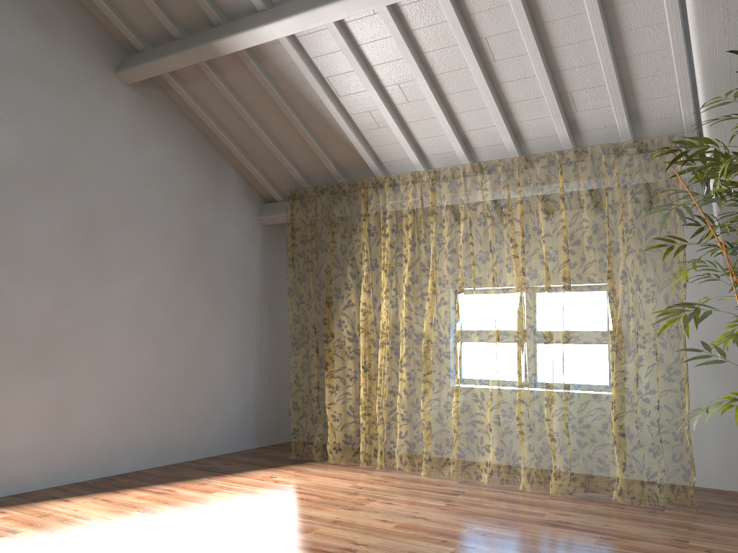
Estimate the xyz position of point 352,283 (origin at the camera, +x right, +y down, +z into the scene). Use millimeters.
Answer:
(-424, 171, 15993)

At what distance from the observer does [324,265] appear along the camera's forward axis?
1672cm

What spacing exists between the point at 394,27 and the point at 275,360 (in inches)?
148

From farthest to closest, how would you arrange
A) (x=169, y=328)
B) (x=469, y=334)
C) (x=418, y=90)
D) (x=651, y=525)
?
(x=469, y=334) > (x=169, y=328) > (x=418, y=90) > (x=651, y=525)

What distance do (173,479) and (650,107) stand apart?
4.50 meters

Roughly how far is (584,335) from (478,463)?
3373 millimetres

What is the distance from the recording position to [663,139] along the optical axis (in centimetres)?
1112

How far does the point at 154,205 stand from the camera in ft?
18.2

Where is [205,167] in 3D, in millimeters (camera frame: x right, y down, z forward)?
(-1553, -1039, 6082)

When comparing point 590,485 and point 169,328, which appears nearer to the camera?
point 169,328

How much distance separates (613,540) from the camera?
11.7 ft

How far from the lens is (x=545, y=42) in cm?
427

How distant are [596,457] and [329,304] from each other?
1671 centimetres

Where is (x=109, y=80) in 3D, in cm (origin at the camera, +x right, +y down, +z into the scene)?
(-212, -160, 521)

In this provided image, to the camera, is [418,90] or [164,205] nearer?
[418,90]

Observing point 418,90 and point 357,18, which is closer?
point 357,18

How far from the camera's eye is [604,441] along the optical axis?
37.5 ft

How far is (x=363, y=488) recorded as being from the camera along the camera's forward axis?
475 centimetres

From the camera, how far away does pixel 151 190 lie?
5.53 m

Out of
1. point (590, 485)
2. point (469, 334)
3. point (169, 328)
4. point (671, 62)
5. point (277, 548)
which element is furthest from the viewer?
point (469, 334)

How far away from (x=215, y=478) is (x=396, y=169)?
305 centimetres

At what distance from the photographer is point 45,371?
4.64 metres

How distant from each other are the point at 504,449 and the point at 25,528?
10397mm
